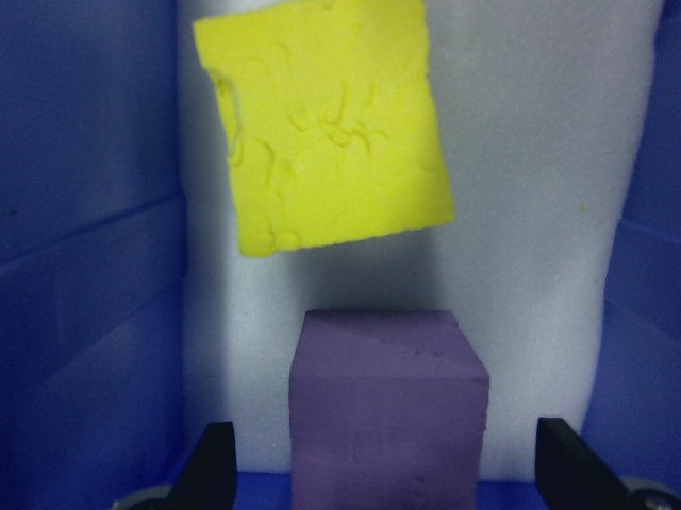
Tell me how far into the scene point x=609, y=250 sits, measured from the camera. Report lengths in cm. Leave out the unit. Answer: 18.9
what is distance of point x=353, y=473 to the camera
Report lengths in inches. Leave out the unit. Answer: 6.0
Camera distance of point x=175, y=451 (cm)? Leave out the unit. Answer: 20.5
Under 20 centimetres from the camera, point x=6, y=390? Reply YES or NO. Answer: YES
